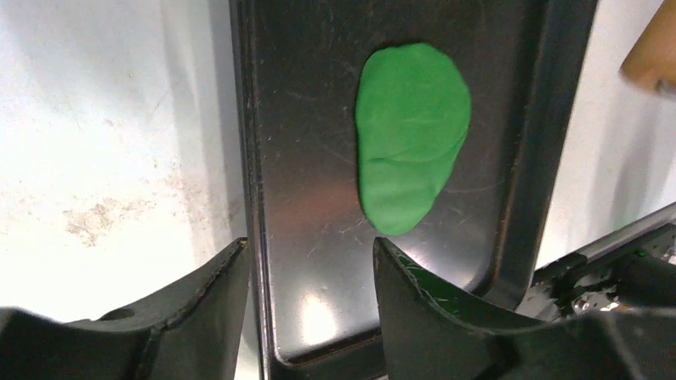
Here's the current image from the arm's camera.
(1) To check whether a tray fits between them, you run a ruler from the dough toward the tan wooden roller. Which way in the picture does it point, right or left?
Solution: right
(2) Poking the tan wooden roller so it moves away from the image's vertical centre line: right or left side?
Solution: left
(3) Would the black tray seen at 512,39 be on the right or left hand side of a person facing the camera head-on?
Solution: left
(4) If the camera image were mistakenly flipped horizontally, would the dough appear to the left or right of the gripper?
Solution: left
